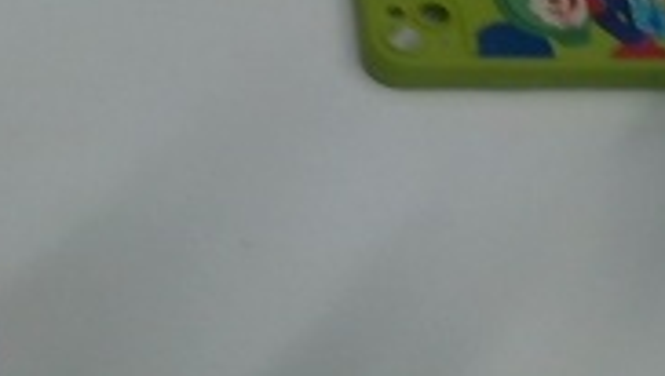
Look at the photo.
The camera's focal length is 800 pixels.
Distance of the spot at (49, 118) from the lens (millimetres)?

approximately 272 millimetres

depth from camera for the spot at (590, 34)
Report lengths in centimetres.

approximately 30.8 centimetres

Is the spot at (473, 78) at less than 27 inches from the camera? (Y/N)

Y

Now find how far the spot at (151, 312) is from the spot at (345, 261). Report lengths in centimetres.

approximately 6.2 centimetres

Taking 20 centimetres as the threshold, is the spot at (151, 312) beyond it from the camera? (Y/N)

Y

